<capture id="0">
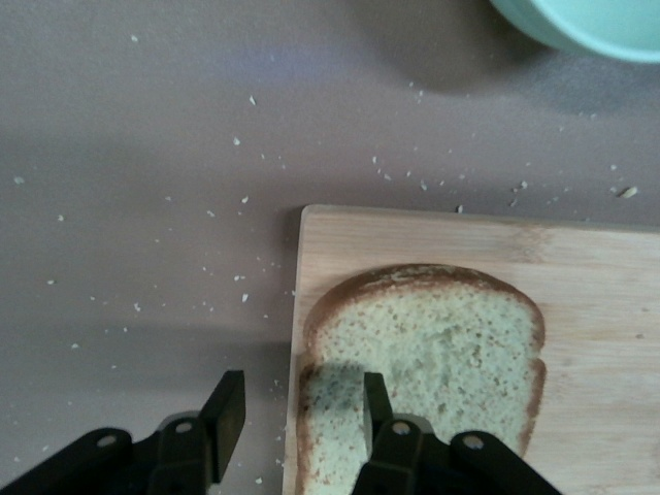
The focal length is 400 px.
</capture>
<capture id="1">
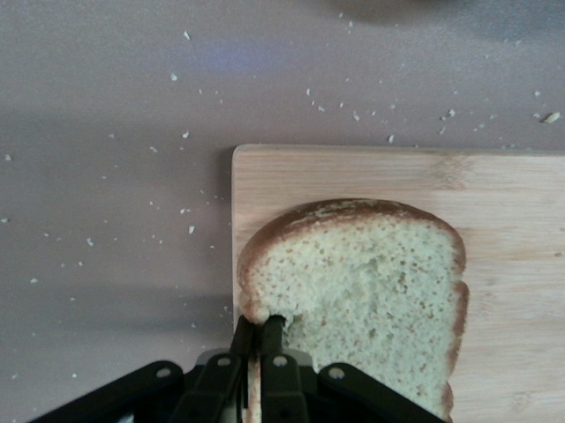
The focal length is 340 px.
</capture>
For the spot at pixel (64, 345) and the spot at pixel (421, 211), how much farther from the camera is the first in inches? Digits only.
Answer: 1.1
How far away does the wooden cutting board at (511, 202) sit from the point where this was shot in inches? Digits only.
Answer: 6.4
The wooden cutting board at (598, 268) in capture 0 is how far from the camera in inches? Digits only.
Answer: 7.0
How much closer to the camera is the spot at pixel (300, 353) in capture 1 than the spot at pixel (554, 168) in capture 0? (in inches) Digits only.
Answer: 1.3
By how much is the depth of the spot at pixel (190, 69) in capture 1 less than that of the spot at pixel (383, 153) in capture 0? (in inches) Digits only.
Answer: 1.1
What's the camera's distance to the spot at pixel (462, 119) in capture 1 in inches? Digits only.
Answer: 6.3
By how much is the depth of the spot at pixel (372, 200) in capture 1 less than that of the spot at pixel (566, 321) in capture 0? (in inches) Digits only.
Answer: 1.5
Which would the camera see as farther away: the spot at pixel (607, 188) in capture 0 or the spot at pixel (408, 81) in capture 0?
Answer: spot at pixel (607, 188) in capture 0
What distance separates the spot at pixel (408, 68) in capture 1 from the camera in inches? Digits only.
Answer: 5.8
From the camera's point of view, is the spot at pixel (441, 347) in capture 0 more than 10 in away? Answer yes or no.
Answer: no
